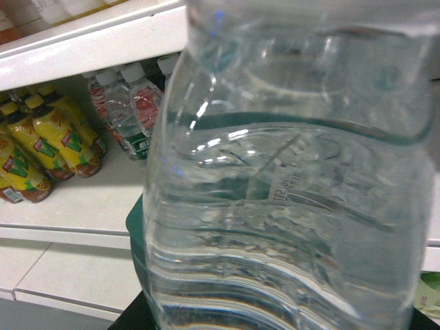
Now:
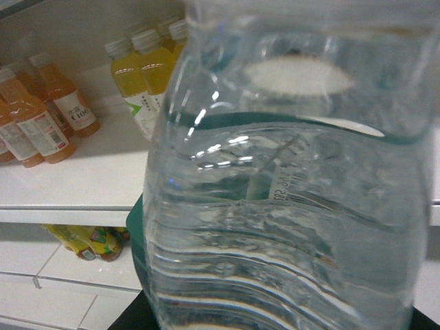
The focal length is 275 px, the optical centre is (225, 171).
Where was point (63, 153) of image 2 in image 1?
out of view
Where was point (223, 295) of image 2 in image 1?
moved
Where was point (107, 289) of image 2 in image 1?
[25, 229]
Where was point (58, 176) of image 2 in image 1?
out of view
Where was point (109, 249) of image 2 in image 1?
[32, 186]
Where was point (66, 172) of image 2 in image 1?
out of view
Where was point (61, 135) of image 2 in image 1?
out of view
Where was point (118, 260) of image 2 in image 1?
[45, 200]
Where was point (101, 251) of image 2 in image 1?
[21, 187]
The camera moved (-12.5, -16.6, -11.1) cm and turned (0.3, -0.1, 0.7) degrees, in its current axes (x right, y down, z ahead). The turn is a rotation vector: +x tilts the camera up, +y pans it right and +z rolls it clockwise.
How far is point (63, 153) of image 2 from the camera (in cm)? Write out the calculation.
Same point in image 1: out of view, so can't triangulate
Depth by eye ≈ 59.4 cm
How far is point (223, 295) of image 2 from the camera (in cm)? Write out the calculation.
Same point in image 1: it moved, so can't triangulate
Depth by eye ≈ 8.7 cm
